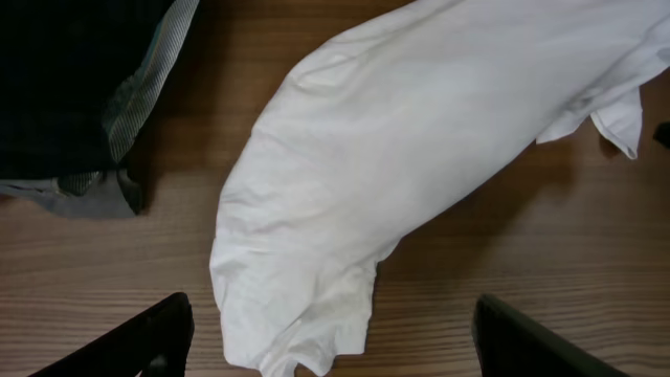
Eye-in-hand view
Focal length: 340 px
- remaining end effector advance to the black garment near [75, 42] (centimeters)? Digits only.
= 18.4
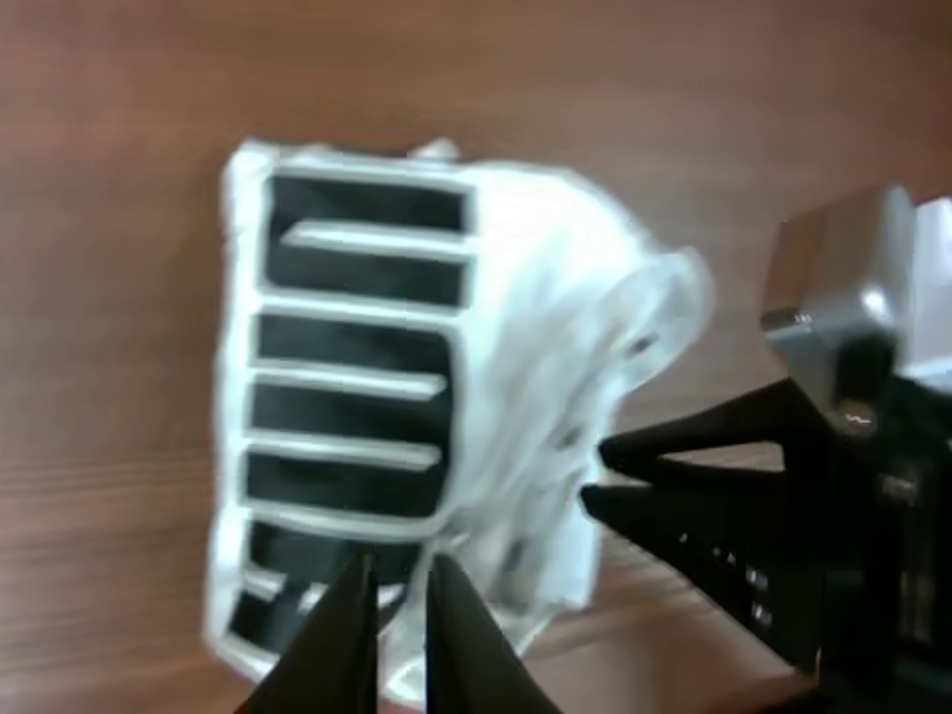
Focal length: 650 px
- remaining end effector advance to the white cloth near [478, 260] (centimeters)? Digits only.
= 18.0
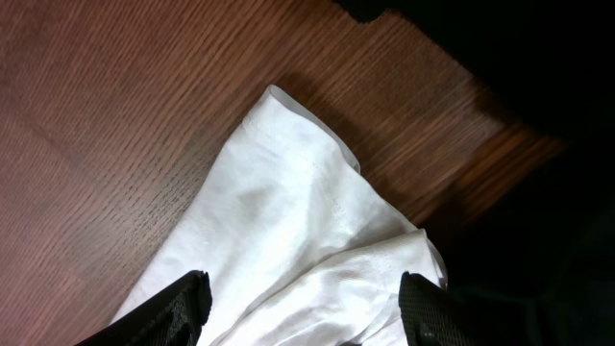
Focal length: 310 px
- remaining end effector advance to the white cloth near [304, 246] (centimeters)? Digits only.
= 7.5
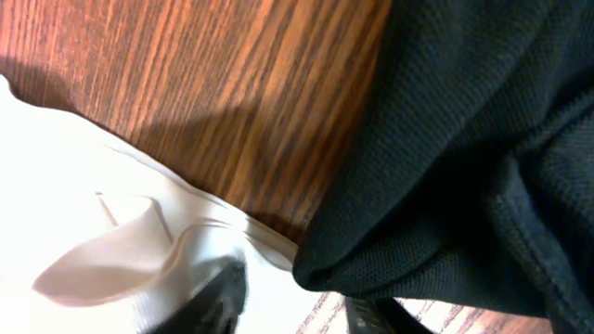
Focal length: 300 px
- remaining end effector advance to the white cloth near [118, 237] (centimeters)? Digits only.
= 1.6
